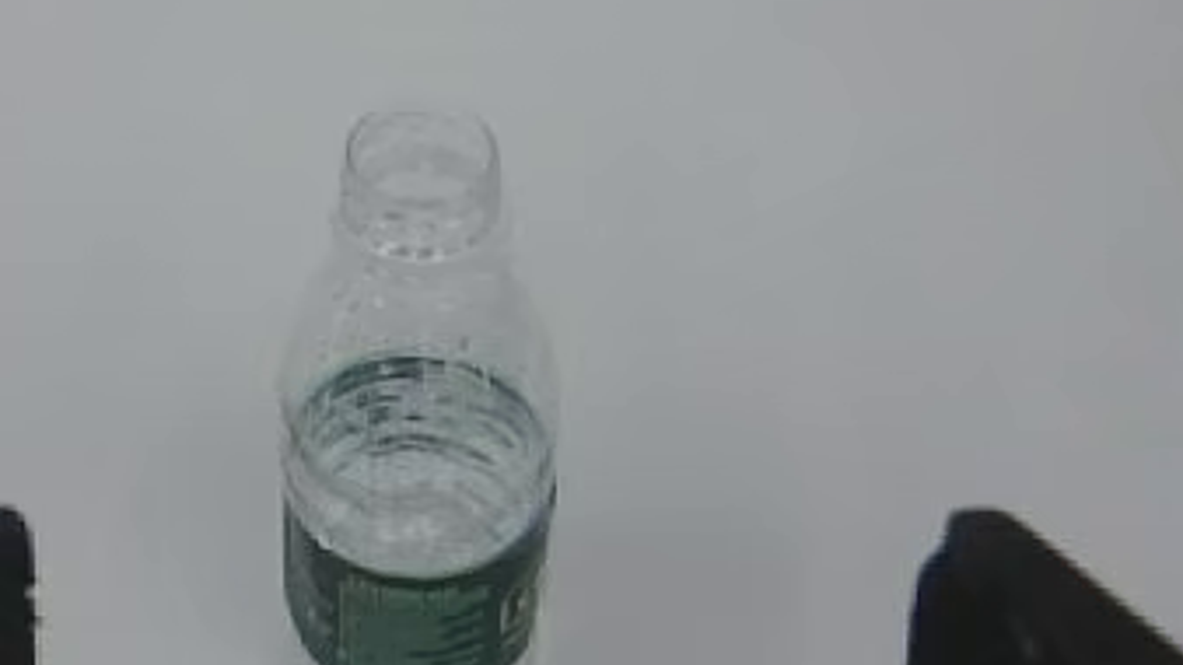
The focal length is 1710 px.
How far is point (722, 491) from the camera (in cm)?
47.4
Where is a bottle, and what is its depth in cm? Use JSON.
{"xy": [414, 383], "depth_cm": 33.9}
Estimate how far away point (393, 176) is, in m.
0.320
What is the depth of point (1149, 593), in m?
0.457
